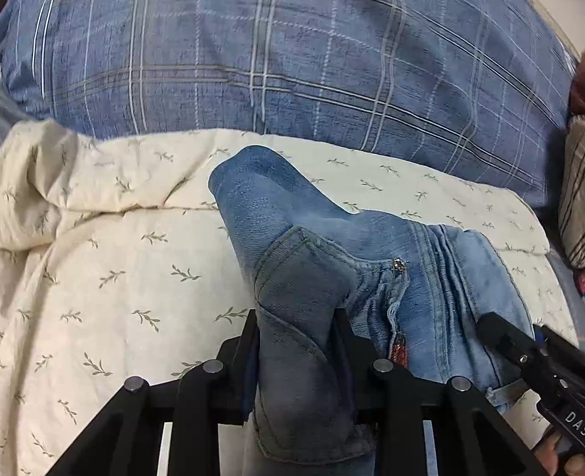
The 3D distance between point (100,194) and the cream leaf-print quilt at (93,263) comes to 6.9 cm.
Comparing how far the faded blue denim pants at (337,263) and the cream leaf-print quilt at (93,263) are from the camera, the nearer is the faded blue denim pants.
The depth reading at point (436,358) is 12.6 cm.
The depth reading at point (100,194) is 20.5 cm.
